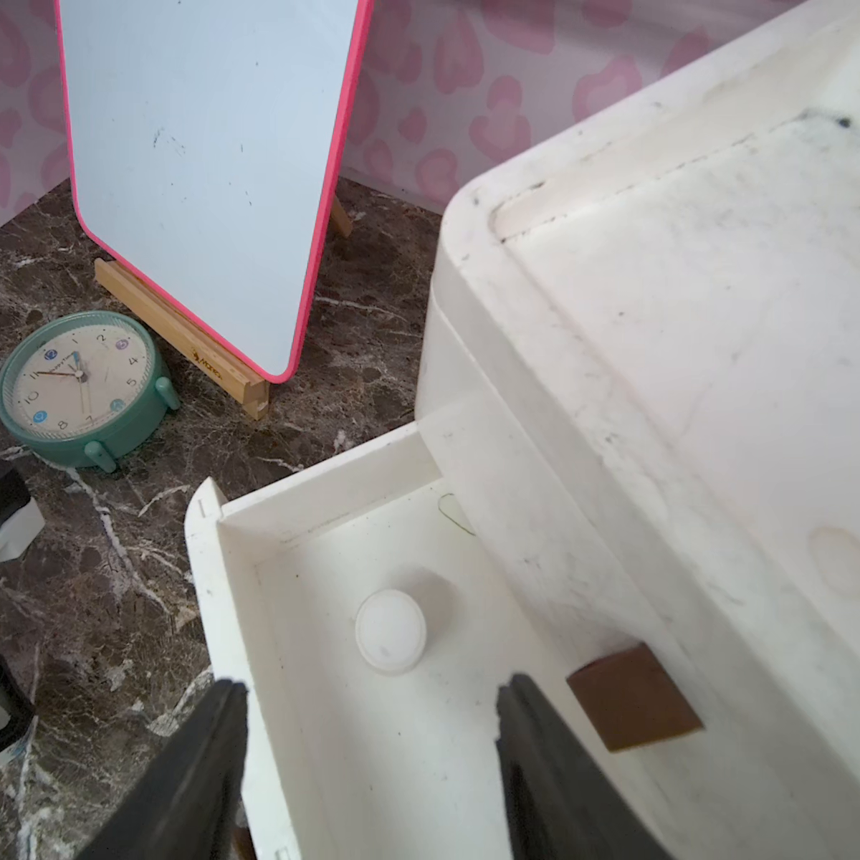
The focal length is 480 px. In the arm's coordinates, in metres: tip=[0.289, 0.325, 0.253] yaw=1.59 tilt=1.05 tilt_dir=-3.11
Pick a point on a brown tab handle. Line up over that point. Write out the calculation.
Brown tab handle: pixel (636, 694)
Going straight down, the gripper lands at: (370, 746)
Gap right in the picture ≈ 0.069 m
Gap up in the picture ≈ 0.006 m
Picture right, in the arm's axes = (cos(yaw), sin(yaw)) = (cos(1.59), sin(1.59)) = (-0.019, 1.000)
Picture up, in the arm's axes = (-sin(yaw), cos(yaw)) = (-1.000, -0.019)
Move = gap right × picture right + gap up × picture up = 0.069 × (-0.019, 1.000) + 0.006 × (-1.000, -0.019) = (-0.007, 0.069) m
Target = tip + move = (0.289, 0.325) + (-0.007, 0.069) = (0.282, 0.394) m
Distance to move = √((-0.007)² + 0.069²) = 0.069 m
Lined up to begin with (within 0.02 m)? 0.069 ≥ 0.02, so no
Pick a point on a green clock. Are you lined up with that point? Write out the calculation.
Green clock: pixel (80, 387)
Going straight down, the gripper lands at: (370, 746)
Gap right in the picture ≈ -0.235 m
Gap up in the picture ≈ 0.229 m
Picture right, in the arm's axes = (cos(yaw), sin(yaw)) = (cos(1.59), sin(1.59)) = (-0.019, 1.000)
Picture up, in the arm's axes = (-sin(yaw), cos(yaw)) = (-1.000, -0.019)
Move = gap right × picture right + gap up × picture up = -0.235 × (-0.019, 1.000) + 0.229 × (-1.000, -0.019) = (-0.225, -0.239) m
Target = tip + move = (0.289, 0.325) + (-0.225, -0.239) = (0.064, 0.086) m
Distance to move = √((-0.225)² + (-0.239)²) = 0.328 m
Lined up (within 0.02 m)? 0.328 ≥ 0.02, so no
